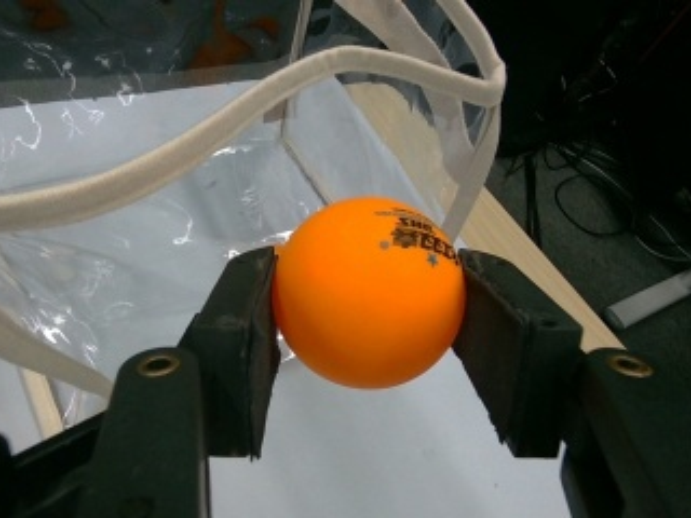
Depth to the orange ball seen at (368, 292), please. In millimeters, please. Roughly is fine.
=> It's roughly 80 millimeters from the lens.
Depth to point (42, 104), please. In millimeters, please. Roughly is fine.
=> It's roughly 336 millimeters from the lens.
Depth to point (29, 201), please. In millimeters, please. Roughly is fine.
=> It's roughly 99 millimeters from the lens.
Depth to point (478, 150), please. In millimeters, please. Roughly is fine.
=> It's roughly 207 millimeters from the lens.
